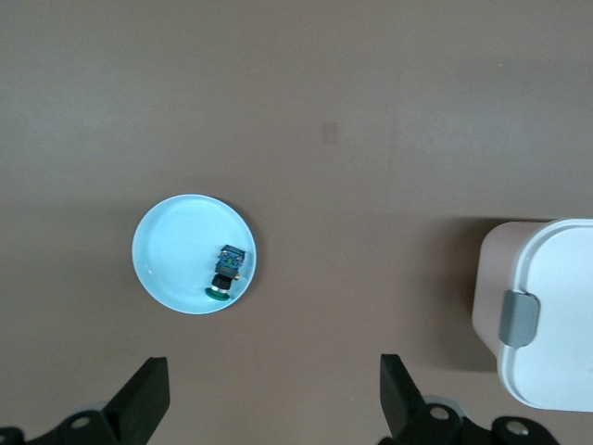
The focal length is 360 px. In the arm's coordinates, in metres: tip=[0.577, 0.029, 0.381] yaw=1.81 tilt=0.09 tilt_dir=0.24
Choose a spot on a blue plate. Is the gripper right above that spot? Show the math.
Blue plate: at (182, 234)
Spot straight below the gripper: (292, 222)
Gap right in the image ≈ -0.168 m
Gap up in the image ≈ -0.015 m
Image right, in the arm's axes = (cos(yaw), sin(yaw)) = (cos(1.81), sin(1.81)) = (-0.237, 0.972)
Image up, in the arm's axes = (-sin(yaw), cos(yaw)) = (-0.972, -0.237)
Move = gap right · image right + gap up · image up = -0.168 · (-0.237, 0.972) + (-0.015) · (-0.972, -0.237) = (0.054, -0.160) m
New position = tip + move = (0.577, 0.029) + (0.054, -0.160) = (0.631, -0.131) m
Distance to move = √(0.054² + (-0.160)²) = 0.169 m
Lined up (within 0.02 m)? 0.169 ≥ 0.02, so no
